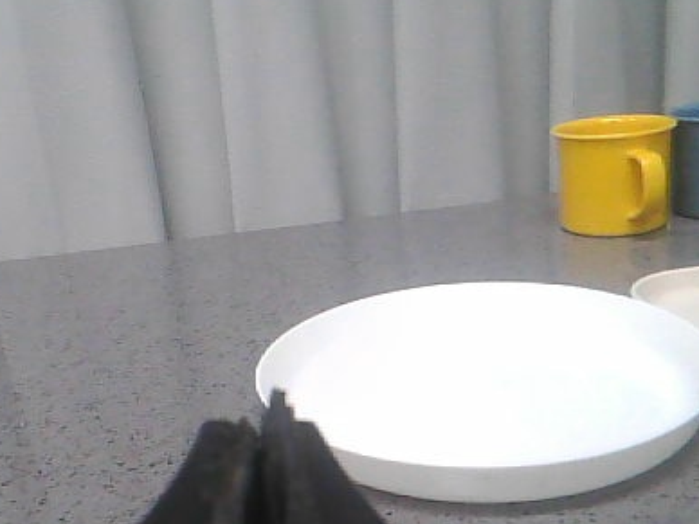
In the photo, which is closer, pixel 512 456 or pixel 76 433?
pixel 512 456

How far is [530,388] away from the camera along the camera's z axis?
1.266 ft

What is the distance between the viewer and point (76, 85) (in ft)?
2.14

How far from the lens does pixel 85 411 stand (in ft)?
1.31

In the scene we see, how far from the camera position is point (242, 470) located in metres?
0.10

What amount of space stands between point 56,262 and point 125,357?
236mm

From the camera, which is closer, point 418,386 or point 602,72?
point 418,386

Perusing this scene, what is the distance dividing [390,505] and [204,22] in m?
0.46

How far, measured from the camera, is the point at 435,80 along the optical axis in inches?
27.39

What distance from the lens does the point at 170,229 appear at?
70.9 centimetres

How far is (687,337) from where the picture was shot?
0.38 metres

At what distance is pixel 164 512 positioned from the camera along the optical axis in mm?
86

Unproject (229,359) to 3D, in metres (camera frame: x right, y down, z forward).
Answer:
(-0.061, 0.050, 0.449)

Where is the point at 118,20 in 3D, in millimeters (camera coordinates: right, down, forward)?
(-171, -179, 646)

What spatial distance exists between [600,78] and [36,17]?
1.409 ft

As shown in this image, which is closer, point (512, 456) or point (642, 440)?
point (642, 440)

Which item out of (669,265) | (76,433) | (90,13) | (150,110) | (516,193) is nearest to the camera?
(76,433)

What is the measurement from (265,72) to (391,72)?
0.10m

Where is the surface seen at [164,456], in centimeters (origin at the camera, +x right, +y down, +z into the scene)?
(-7.5, 7.9, 35.1)

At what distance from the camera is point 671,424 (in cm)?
33.8

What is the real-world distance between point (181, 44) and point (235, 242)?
156 mm

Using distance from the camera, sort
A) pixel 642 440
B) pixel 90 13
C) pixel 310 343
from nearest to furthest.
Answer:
1. pixel 642 440
2. pixel 310 343
3. pixel 90 13

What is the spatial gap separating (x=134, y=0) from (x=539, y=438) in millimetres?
471
